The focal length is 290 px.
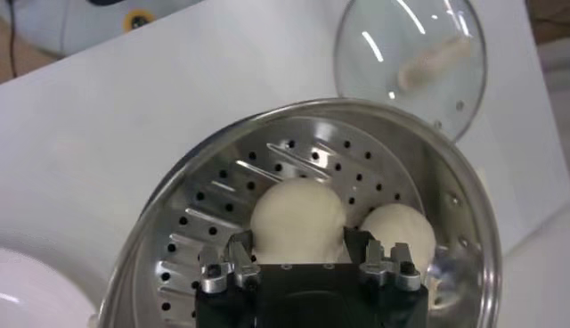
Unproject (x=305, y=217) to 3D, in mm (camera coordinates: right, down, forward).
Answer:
(14, 37, 226)

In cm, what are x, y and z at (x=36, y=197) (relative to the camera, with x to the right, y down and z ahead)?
(-27.7, 3.1, 32.0)

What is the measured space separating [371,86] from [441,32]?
15.9 centimetres

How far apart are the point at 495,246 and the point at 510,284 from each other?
390 millimetres

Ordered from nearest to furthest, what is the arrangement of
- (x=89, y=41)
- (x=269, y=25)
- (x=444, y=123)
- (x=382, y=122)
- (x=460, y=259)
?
(x=382, y=122)
(x=460, y=259)
(x=269, y=25)
(x=444, y=123)
(x=89, y=41)

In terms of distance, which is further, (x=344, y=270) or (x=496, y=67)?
(x=496, y=67)

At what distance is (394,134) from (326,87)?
193 millimetres

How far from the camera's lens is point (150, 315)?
222mm

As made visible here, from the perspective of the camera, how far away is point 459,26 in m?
0.482

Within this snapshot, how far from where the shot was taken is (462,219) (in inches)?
10.12

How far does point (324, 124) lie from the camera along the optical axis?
259 millimetres

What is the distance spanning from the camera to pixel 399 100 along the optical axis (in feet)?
1.491

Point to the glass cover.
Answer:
(410,53)

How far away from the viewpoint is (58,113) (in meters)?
0.319

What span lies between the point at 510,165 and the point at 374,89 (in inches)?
12.71

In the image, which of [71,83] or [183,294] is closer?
[183,294]

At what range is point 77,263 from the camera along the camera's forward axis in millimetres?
338

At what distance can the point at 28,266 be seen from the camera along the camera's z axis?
30.3 cm
